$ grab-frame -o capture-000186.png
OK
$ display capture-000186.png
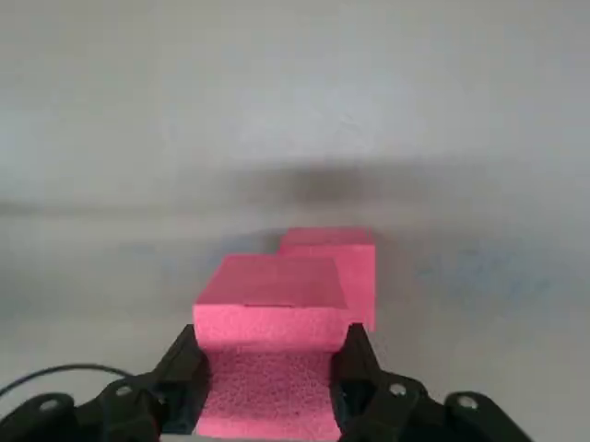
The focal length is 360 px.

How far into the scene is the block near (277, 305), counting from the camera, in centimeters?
roughly 11.7 cm

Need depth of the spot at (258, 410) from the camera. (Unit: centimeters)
roughly 12.5 cm

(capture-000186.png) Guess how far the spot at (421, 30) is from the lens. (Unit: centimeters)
roughly 25.0 cm

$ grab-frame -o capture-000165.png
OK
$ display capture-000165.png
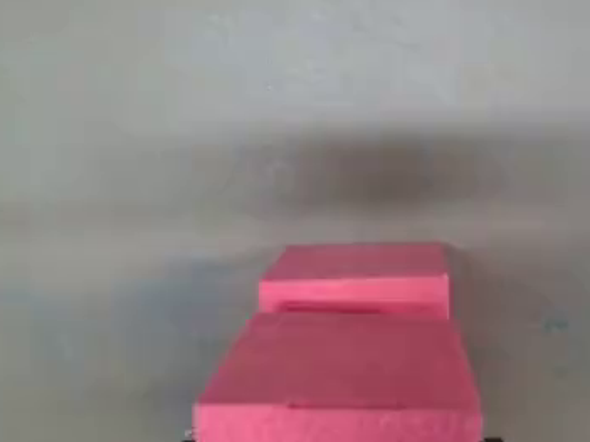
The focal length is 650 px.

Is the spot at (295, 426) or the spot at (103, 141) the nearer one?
the spot at (295, 426)

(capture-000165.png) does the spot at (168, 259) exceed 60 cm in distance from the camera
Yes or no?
no

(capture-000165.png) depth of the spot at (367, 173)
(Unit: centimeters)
roughly 25.8 cm

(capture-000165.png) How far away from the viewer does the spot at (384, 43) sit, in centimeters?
roughly 24.9 cm

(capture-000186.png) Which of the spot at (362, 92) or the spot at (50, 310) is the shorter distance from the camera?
the spot at (362, 92)

